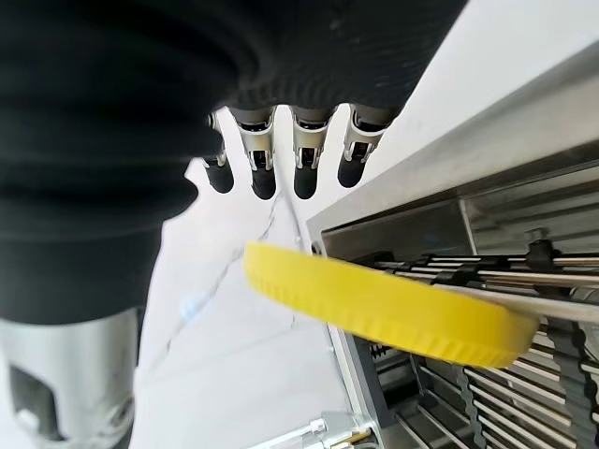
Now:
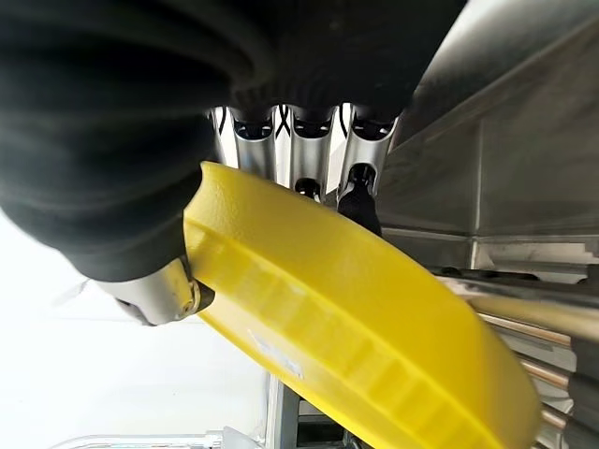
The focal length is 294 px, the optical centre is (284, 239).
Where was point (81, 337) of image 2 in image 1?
[183, 384]
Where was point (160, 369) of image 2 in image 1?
[253, 386]
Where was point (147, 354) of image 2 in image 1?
[238, 379]
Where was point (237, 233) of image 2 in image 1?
[339, 287]
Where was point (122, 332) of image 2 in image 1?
[212, 369]
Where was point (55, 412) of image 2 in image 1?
out of view
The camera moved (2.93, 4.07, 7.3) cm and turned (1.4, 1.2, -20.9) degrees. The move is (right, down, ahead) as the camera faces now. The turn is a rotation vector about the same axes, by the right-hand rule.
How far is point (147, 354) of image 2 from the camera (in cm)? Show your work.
Same point in image 1: (238, 379)
Lens distortion: small
With the camera's turn undone = (238, 379) rotated by (-1.4, -1.2, 20.9) degrees = (182, 361)
Parallax in x = 182 - 147 = 35 px
Pixels from centre = 182 - 284 = -102 px
Depth = (focal length · move right - pixels from centre · move ahead) / parallax = (294 · 2.93 - (-102) · 7.3) / 35 = (861.42 - (-744.6)) / 35 = 1606.02 / 35 = 45.9 cm
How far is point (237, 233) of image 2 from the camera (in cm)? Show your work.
Same point in image 1: (339, 287)
Lens distortion: small
With the camera's turn undone = (339, 287) rotated by (-1.4, -1.2, 20.9) degrees = (311, 310)
Parallax in y = 310 - 233 = 77 px
Pixels from centre = 310 - 239 = 71 px
Depth = (focal length · move down - pixels from centre · move ahead) / parallax = (294 · 4.07 - 71 · 7.3) / 77 = (1196.58 - 518.3) / 77 = 678.28 / 77 = 8.8 cm
